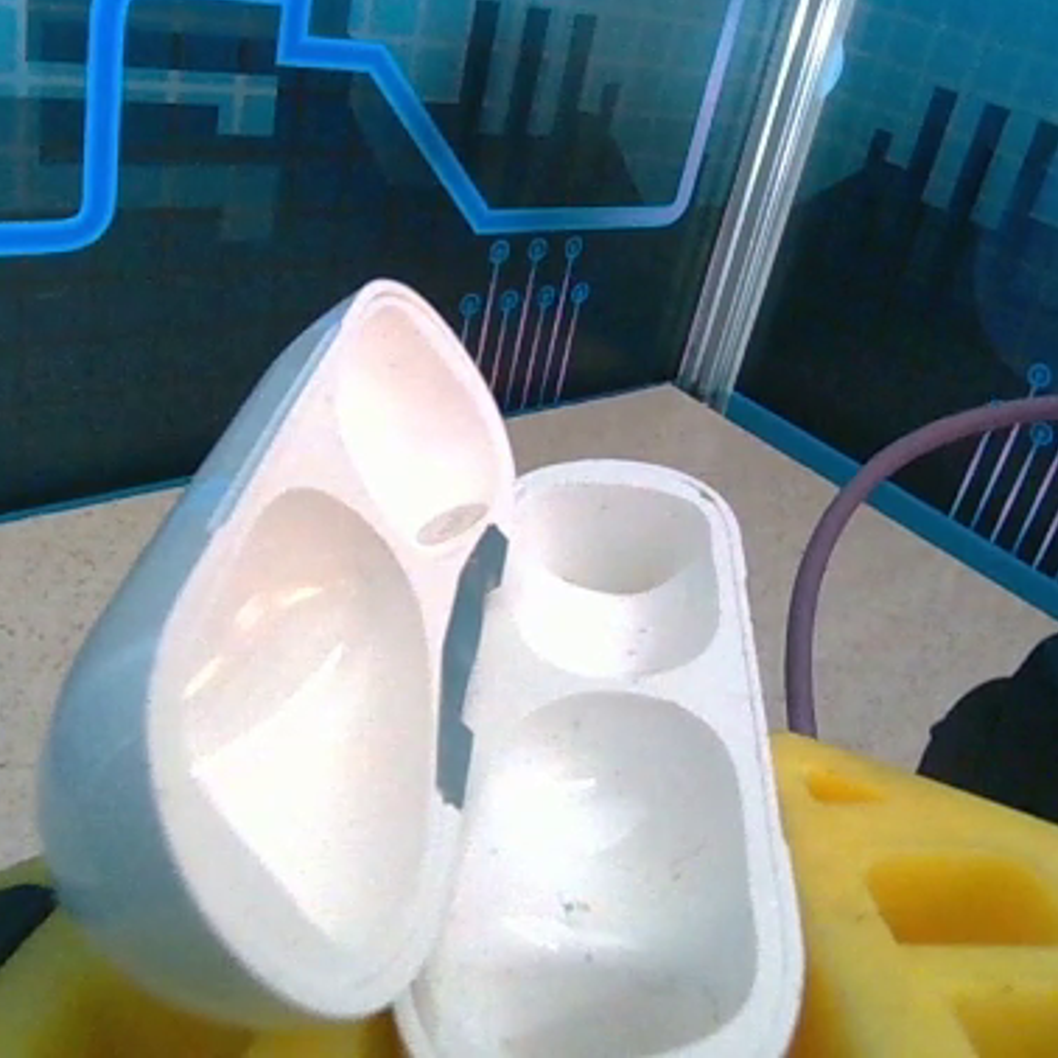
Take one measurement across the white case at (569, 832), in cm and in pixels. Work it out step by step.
Actual size ≈ 4.2 cm
Edges: (147, 552), (803, 987)
Size in pixels = √((803 − 147)² + (987 − 552)²) = 787 px
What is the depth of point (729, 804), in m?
0.067
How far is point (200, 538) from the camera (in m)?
0.059
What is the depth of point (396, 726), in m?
0.066
